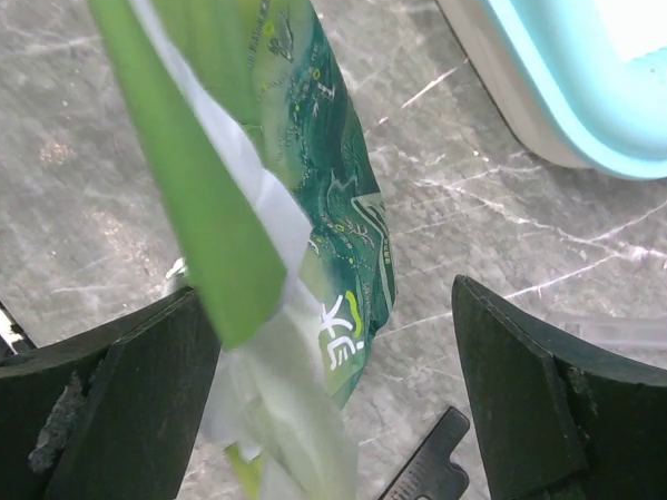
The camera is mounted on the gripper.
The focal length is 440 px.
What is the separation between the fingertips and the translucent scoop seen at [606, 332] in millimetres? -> 333
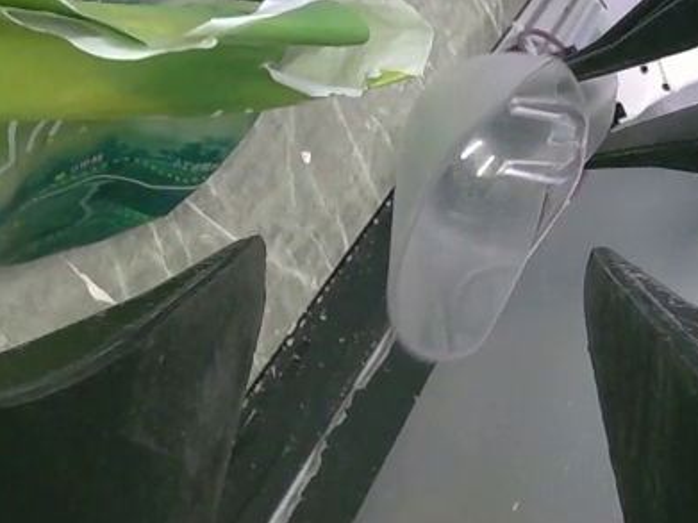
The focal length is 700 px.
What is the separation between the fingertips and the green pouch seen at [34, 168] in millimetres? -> 203
